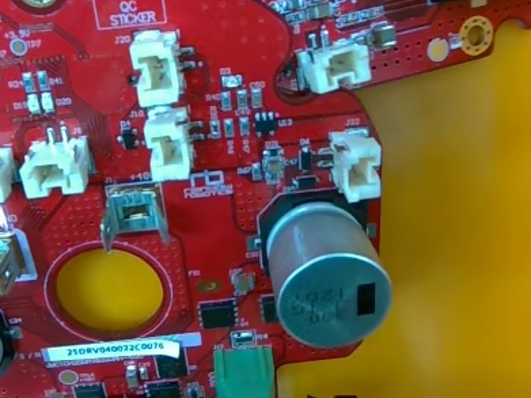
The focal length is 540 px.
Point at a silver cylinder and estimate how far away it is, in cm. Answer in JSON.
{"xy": [322, 273], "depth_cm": 7.7}
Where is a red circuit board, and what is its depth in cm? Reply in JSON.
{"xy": [212, 224], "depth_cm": 9.0}
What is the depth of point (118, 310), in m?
0.098
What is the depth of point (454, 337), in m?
0.105
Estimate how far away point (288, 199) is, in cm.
8.8
